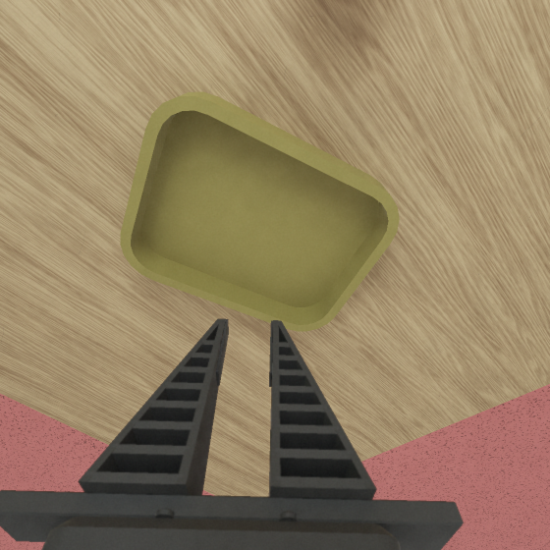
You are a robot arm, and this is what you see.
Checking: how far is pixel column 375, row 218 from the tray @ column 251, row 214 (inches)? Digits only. 3.9
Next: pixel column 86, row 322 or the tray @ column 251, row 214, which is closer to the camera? tray @ column 251, row 214
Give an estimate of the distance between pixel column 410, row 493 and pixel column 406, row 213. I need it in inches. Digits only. 84.5
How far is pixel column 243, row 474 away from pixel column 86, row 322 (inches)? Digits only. 13.1
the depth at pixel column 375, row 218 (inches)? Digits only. 10.5
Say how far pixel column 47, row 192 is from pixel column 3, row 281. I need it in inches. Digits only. 4.4
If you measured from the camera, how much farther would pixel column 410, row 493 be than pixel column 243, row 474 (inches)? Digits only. 53.8
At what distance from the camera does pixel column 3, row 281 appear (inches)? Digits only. 12.1
